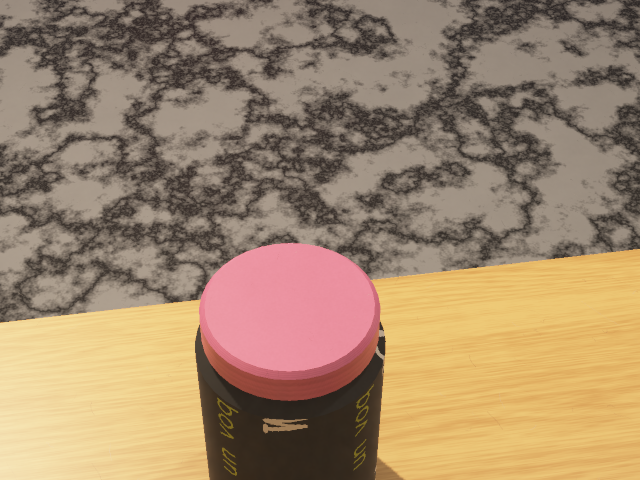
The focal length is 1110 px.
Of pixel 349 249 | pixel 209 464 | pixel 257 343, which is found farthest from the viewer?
pixel 349 249

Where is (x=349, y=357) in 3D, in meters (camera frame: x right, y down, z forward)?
(0.010, 0.038, 0.363)

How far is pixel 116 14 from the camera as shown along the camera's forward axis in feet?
5.78

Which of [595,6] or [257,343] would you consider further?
[595,6]

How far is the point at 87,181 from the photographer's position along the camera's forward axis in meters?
1.49

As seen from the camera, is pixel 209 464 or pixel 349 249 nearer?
pixel 209 464

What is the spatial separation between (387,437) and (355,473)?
64mm

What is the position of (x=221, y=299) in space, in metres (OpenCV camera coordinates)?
(-0.034, 0.020, 0.379)

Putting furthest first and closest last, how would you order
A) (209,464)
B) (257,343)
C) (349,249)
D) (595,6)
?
(595,6), (349,249), (209,464), (257,343)

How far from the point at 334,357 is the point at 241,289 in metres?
0.04

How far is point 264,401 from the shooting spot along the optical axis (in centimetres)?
36.9

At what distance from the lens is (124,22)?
5.733 ft

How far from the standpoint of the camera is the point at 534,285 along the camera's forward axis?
0.53 m

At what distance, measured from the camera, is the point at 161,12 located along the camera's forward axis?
1768mm

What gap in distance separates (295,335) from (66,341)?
17.6cm

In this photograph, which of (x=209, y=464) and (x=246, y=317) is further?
(x=209, y=464)

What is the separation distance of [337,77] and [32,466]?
1247 millimetres

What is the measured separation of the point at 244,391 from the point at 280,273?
45 millimetres

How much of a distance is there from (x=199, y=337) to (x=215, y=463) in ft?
0.18

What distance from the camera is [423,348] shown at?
0.51 metres

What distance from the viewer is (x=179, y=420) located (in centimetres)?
47.6

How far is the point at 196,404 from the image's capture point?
48.2cm

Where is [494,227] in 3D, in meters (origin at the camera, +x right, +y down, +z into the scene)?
(0.224, -0.016, 1.431)
